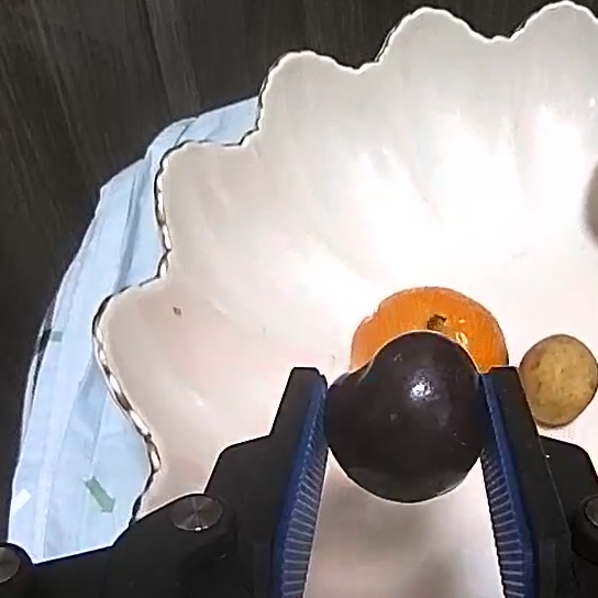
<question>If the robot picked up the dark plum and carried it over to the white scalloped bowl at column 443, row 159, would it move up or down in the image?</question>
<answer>Up.</answer>
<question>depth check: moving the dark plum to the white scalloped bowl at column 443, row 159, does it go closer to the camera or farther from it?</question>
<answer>Farther.</answer>
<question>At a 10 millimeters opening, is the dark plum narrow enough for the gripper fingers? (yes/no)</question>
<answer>No.</answer>
